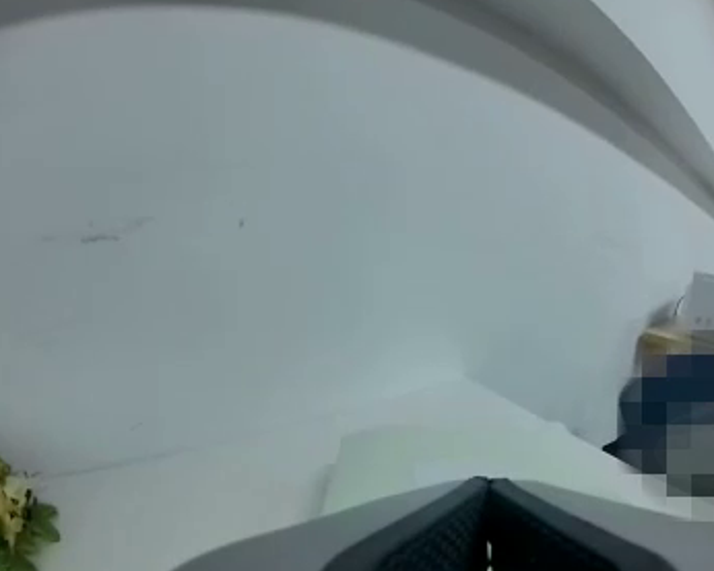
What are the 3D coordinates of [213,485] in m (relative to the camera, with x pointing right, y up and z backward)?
(-0.183, -0.219, -0.331)

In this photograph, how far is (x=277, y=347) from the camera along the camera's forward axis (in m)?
0.431

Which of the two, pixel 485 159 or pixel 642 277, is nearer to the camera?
pixel 485 159

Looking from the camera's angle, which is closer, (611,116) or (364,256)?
(364,256)

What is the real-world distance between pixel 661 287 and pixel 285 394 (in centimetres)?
133.8

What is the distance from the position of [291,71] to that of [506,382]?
65.9cm

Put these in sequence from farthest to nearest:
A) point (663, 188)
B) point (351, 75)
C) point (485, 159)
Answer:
1. point (663, 188)
2. point (485, 159)
3. point (351, 75)

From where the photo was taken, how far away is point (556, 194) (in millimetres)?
564

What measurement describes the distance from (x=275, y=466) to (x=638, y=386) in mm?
805

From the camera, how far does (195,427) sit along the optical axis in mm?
401

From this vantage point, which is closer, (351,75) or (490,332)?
(351,75)

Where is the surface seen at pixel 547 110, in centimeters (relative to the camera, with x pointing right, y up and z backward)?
(35.7, 38.2, -52.6)

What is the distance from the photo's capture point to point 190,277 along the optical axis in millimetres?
389

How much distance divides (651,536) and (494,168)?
0.569 m

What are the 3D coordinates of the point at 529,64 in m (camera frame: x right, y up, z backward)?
(0.295, 0.455, -0.496)

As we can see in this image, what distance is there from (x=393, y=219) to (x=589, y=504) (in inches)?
17.11

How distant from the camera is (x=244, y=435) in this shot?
16.71 inches

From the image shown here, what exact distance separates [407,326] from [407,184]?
0.719 ft

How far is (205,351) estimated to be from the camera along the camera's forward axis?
0.402 meters

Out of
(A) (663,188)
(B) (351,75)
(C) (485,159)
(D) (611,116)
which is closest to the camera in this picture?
(B) (351,75)

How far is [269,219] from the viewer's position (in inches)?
16.19

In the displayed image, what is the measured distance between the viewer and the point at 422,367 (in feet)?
1.668

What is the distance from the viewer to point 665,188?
75.4 cm
